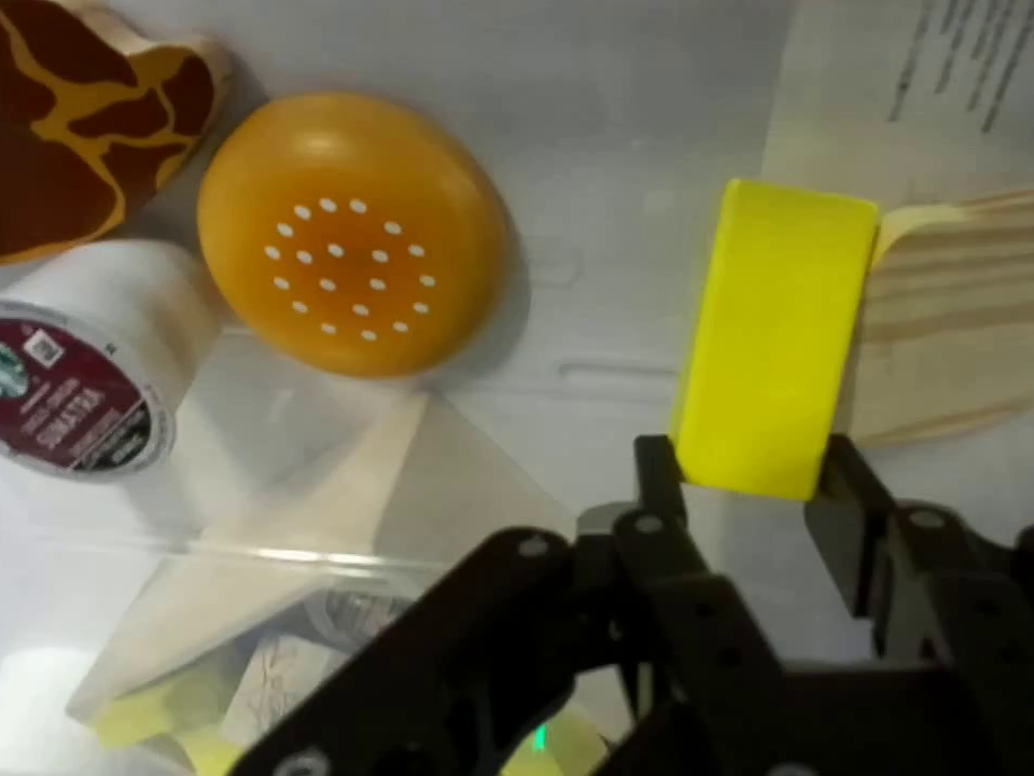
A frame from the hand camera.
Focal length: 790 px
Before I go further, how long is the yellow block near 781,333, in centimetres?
Looks like 6.0cm.
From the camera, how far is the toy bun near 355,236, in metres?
Its depth is about 0.175m.
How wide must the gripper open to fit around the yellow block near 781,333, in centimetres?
Somewhere near 3.0cm.
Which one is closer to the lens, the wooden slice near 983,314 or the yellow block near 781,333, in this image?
The yellow block is the nearer one.
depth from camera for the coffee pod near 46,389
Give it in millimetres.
Around 171mm.
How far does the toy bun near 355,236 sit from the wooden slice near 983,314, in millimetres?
Roughly 143mm in a straight line.
